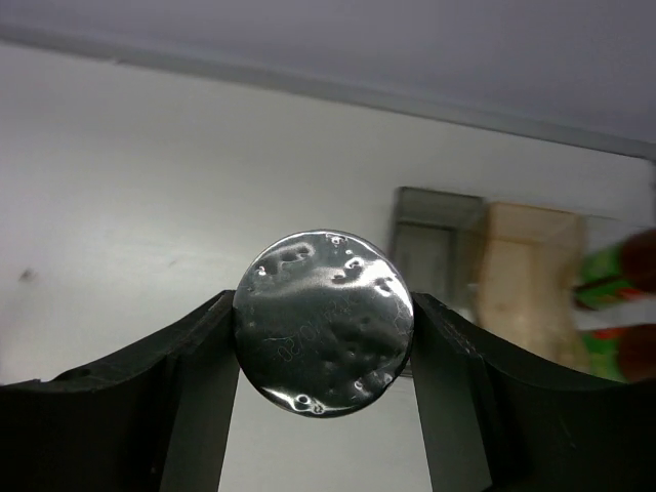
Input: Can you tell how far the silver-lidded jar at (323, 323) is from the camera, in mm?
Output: about 120 mm
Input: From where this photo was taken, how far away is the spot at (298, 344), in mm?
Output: about 120 mm
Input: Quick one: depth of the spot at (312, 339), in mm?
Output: about 120 mm
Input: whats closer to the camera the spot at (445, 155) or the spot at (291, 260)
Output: the spot at (291, 260)
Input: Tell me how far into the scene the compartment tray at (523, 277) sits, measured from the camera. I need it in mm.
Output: about 395 mm
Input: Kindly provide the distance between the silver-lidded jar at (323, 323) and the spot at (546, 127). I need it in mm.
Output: about 452 mm
